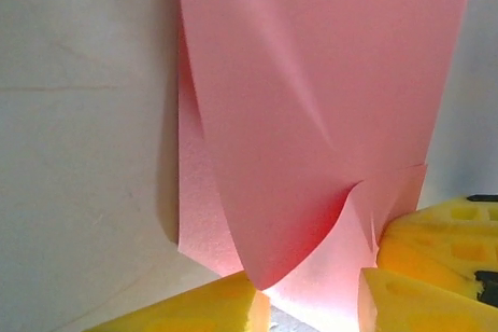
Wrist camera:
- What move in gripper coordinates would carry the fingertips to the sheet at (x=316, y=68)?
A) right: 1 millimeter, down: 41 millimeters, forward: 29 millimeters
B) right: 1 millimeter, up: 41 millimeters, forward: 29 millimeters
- B
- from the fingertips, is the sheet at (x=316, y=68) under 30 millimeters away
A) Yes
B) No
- B
